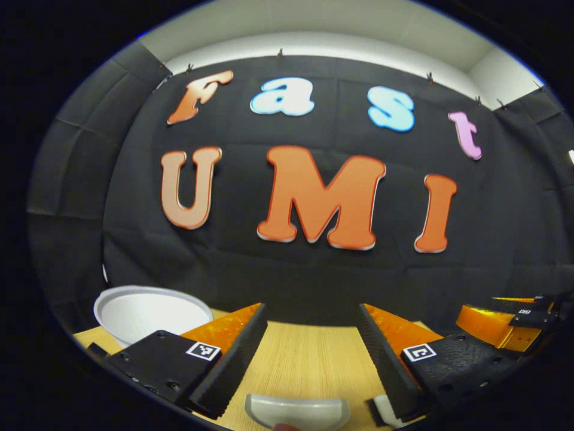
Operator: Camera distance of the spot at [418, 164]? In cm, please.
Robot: 40.3 cm
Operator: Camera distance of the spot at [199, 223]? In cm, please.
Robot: 51.8 cm
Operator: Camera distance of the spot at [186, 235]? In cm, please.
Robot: 53.9 cm
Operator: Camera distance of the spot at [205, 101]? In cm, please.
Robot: 49.4 cm
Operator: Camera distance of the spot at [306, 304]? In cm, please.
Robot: 50.2 cm
